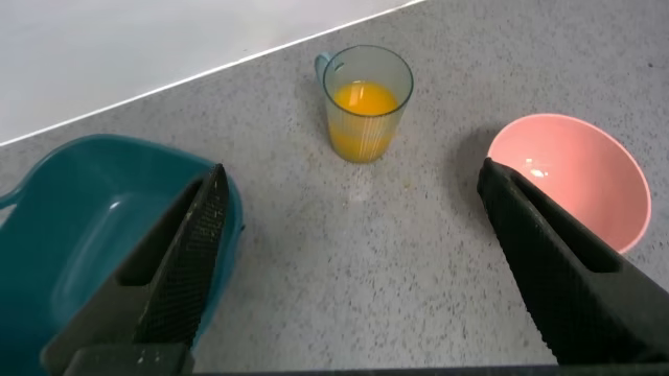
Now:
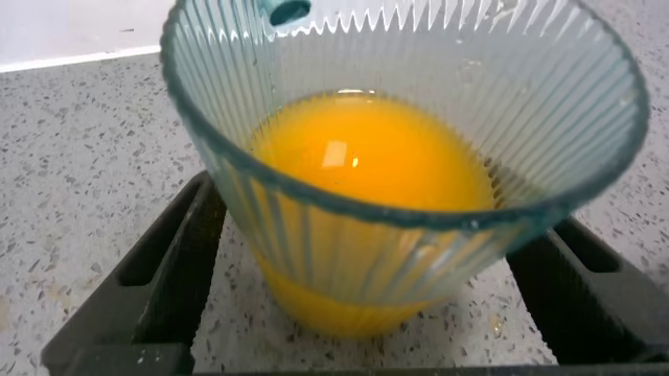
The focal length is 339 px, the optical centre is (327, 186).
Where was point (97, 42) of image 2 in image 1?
[234, 57]
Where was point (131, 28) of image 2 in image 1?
[248, 48]
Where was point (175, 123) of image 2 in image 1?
[281, 93]
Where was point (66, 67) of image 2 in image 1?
[221, 71]
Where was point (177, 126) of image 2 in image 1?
[282, 95]
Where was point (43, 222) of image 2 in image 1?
[247, 139]
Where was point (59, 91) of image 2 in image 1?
[224, 84]
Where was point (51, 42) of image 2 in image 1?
[216, 60]
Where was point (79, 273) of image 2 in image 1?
[269, 153]
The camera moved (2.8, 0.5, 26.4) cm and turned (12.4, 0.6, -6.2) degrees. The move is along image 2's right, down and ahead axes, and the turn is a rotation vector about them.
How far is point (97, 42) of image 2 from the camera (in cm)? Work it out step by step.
In image 1: (234, 57)
Lens distortion: small
With the camera's turn undone = (234, 57) rotated by (-12.4, -0.6, 6.2) degrees = (246, 127)
Parallax in x = 246 - 97 = 149 px
Pixels from centre = 246 - 327 = -81 px
Depth = (focal length · move right - pixels from centre · move ahead) / parallax = (339 · 2.8 - (-81) · 26.4) / 149 = (949.2 - (-2138.4)) / 149 = 3087.6 / 149 = 20.7 cm
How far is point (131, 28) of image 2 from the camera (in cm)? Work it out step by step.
In image 1: (248, 48)
Lens distortion: small
With the camera's turn undone = (248, 48) rotated by (-12.4, -0.6, 6.2) degrees = (260, 120)
Parallax in x = 260 - 131 = 129 px
Pixels from centre = 260 - 327 = -67 px
Depth = (focal length · move right - pixels from centre · move ahead) / parallax = (339 · 2.8 - (-67) · 26.4) / 129 = (949.2 - (-1768.8)) / 129 = 2718 / 129 = 21.1 cm
